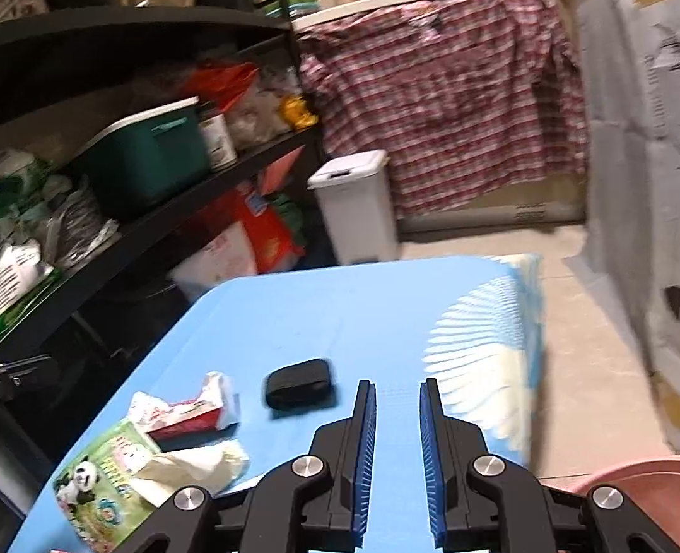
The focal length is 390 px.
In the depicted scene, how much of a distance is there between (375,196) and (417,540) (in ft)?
3.035

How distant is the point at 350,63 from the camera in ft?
3.457

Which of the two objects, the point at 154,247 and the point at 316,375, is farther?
the point at 154,247

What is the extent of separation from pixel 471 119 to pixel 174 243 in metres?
0.871

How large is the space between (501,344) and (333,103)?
1.024m

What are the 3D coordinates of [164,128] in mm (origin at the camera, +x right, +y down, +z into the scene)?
(-321, -265, 611)

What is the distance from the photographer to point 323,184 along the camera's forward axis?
3.362 ft

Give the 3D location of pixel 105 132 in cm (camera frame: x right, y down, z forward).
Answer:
(-39.8, -24.0, 53.0)

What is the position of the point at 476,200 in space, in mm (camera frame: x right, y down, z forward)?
(448, -258, 1218)

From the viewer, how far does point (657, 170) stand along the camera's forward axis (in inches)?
15.47

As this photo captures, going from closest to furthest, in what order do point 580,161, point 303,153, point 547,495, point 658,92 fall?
1. point 547,495
2. point 658,92
3. point 580,161
4. point 303,153

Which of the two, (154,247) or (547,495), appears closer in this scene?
(547,495)

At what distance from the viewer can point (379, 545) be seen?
20.3 cm

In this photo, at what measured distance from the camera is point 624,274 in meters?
0.684

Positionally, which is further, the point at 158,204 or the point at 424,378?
the point at 158,204

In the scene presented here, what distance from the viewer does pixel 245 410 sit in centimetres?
35.5

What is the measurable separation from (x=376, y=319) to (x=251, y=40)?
1.092 meters

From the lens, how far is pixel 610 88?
58.9cm

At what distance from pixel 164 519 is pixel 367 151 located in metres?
1.213

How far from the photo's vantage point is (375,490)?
24.3 cm

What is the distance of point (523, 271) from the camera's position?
1.586 feet

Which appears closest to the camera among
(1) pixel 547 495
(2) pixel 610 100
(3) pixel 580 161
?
(1) pixel 547 495

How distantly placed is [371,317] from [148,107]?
75.3 centimetres
